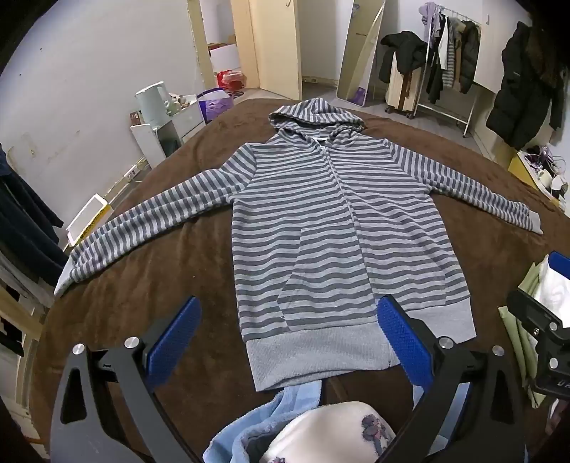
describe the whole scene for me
A striped, long-sleeved hooded top is spread out flat on a dark brown surface, with black gripper parts reaching in from the lower corners. Behind it are a clothes rack, pale walls and some household clutter. More dark clothing hangs at the left and right sides.

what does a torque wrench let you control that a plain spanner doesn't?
How tightly a fastener is turned

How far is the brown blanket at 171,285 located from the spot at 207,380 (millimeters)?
169 millimetres

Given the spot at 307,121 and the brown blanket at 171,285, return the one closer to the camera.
The brown blanket at 171,285

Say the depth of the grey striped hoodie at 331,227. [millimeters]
375 millimetres

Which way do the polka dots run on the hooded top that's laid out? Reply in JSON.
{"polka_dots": false, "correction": "the hooded top has stripes, not polka dots"}

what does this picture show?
A grey and white striped zip-up hoodie laid flat with its sleeves spread, with black gripper parts with blue pads in the foreground.

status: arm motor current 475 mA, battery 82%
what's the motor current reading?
The arm motor current is 475 mA.

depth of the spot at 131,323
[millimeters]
286 millimetres

